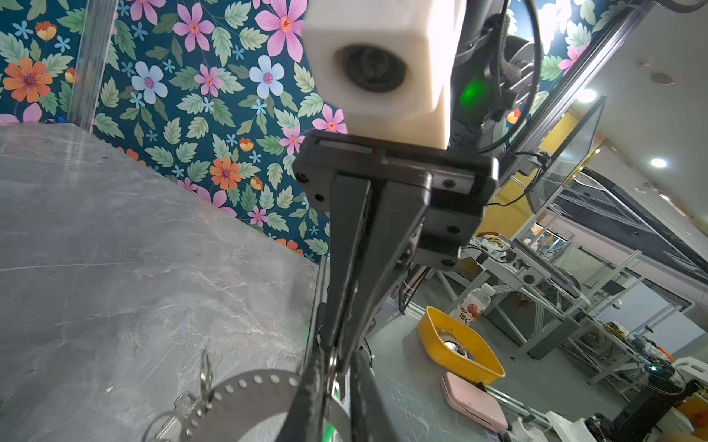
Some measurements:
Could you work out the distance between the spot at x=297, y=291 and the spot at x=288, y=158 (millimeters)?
340 mm

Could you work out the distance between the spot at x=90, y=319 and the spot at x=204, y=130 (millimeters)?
498 mm

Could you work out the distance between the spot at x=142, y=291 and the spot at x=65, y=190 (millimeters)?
254 mm

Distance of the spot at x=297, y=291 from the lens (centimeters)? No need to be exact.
58 cm

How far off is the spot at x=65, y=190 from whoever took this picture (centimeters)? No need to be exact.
42 cm

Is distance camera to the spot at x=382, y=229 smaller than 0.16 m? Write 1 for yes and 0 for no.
1

